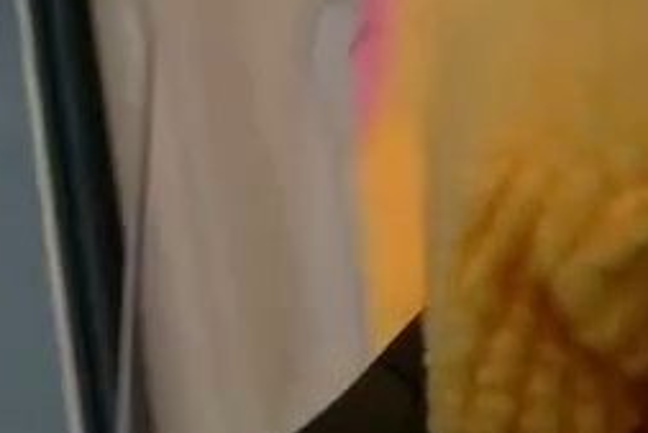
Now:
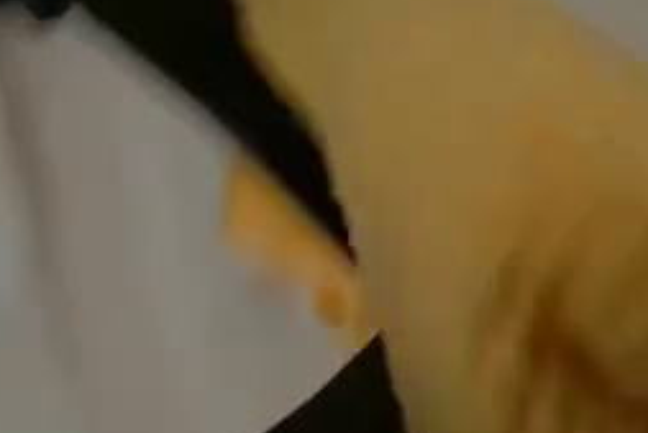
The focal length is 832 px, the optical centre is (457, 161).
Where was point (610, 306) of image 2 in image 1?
on the gripper
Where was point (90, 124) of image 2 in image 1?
out of view
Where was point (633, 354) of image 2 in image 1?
on the gripper
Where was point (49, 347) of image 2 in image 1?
out of view
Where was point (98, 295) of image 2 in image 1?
out of view
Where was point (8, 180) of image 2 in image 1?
out of view
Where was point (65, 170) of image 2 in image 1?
out of view
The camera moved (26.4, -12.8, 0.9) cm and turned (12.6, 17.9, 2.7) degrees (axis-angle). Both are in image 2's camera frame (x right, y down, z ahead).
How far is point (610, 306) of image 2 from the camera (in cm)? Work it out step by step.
Match in image 1: it moves with the camera, so can't triangulate
Depth by eye: about 6.2 cm
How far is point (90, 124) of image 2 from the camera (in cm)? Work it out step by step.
Match in image 1: out of view, so can't triangulate
Depth by eye: about 35.9 cm
